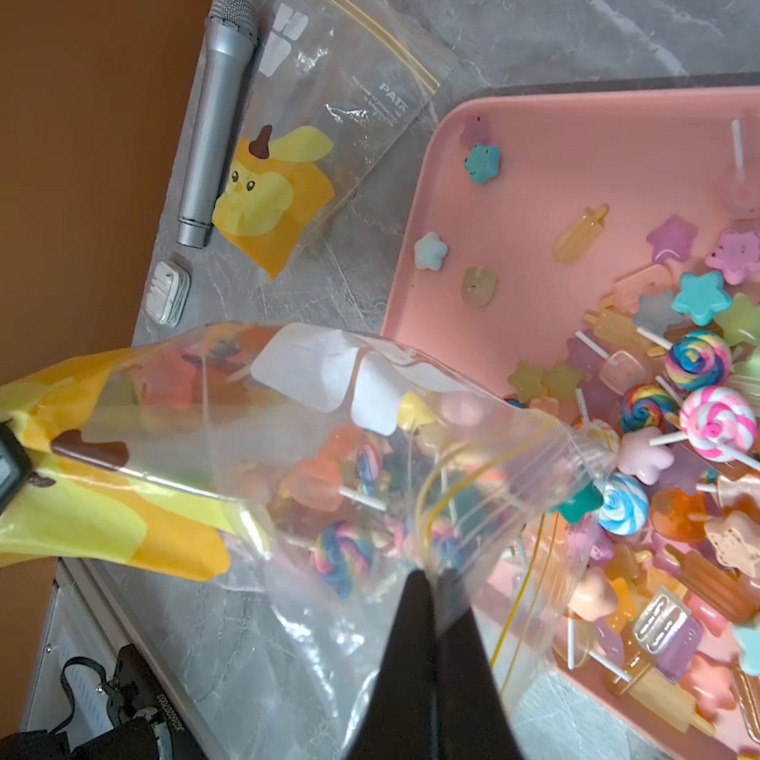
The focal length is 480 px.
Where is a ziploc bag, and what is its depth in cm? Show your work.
Position in the image: (352, 70)
Edges: (214, 224), (383, 2)
Size in pixels = sqrt((383 - 214)^2 + (224 - 2)^2) = 279 px
Physical size: about 19.6 cm
Distance from the camera = focal length * physical size / size in pixels = 480 * 19.6 / 279 = 33.7 cm
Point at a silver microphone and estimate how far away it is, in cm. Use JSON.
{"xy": [230, 28], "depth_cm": 45.9}
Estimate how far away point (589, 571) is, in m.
0.221
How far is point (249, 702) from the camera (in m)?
0.380
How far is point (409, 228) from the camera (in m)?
0.325
